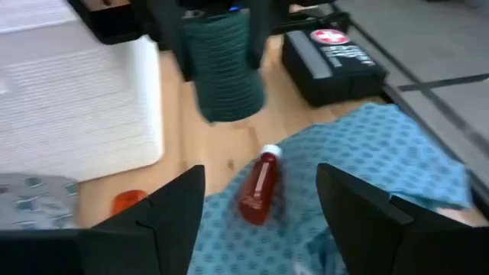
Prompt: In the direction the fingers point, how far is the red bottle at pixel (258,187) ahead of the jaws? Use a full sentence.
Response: In the gripper's forward direction, the gap from the tips to the red bottle at pixel (258,187) measures 14.8 cm.

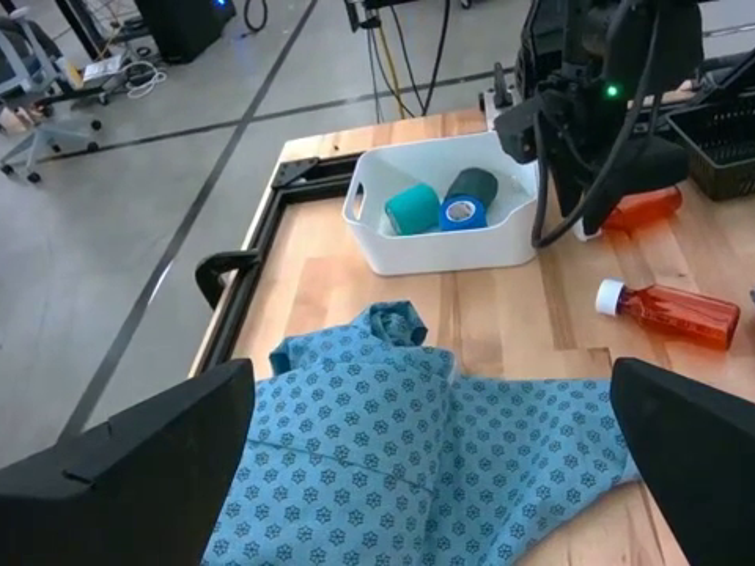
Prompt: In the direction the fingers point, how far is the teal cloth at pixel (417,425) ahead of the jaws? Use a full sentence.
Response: In the gripper's forward direction, the gap from the tips to the teal cloth at pixel (417,425) measures 19.4 cm.

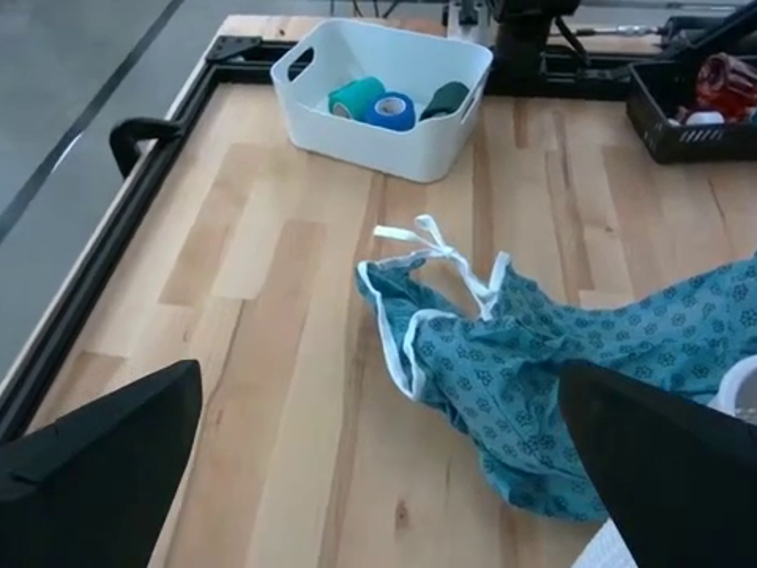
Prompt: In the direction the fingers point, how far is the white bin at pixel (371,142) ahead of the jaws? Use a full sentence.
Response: In the gripper's forward direction, the gap from the tips to the white bin at pixel (371,142) measures 41.2 cm.

